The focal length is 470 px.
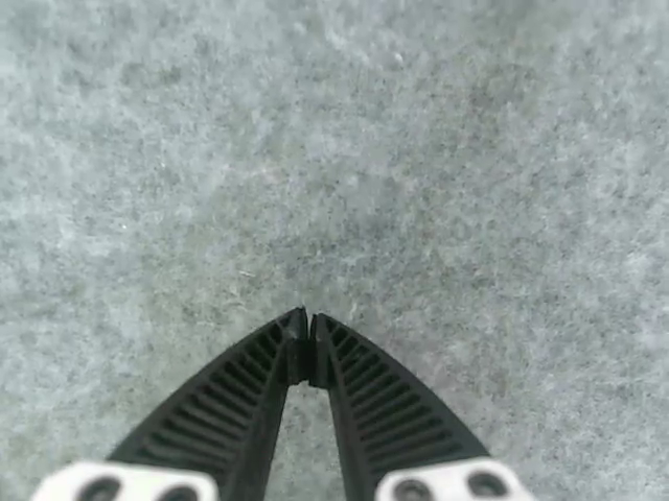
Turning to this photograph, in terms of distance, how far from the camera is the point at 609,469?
0.508 feet

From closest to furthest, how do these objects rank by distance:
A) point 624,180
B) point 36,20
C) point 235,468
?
point 235,468
point 36,20
point 624,180

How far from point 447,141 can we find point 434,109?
0.034 ft

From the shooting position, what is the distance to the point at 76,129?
0.128 meters

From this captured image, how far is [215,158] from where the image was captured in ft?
0.436

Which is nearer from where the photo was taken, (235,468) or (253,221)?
(235,468)

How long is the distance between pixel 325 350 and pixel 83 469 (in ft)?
0.183

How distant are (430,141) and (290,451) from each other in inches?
3.92

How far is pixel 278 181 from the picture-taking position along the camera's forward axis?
13.5 cm

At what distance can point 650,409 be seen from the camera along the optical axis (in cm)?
15.5

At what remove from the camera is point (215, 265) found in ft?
0.440

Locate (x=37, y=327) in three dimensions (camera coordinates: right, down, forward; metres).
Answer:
(-0.079, 0.022, 0.129)

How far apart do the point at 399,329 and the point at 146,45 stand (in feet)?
0.351

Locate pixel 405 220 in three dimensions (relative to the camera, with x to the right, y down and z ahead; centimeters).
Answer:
(2.2, -0.7, 14.1)

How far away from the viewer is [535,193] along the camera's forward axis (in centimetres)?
14.6

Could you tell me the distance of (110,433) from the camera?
0.436ft

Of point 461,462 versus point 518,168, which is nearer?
point 461,462

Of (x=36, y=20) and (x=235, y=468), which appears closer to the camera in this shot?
(x=235, y=468)

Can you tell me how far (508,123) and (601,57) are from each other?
1.40 inches

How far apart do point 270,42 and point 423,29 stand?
1.74 inches

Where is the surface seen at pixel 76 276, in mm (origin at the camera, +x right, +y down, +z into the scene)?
(-69, 8, 130)

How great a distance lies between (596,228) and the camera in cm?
14.9

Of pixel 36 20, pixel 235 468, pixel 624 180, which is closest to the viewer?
pixel 235 468
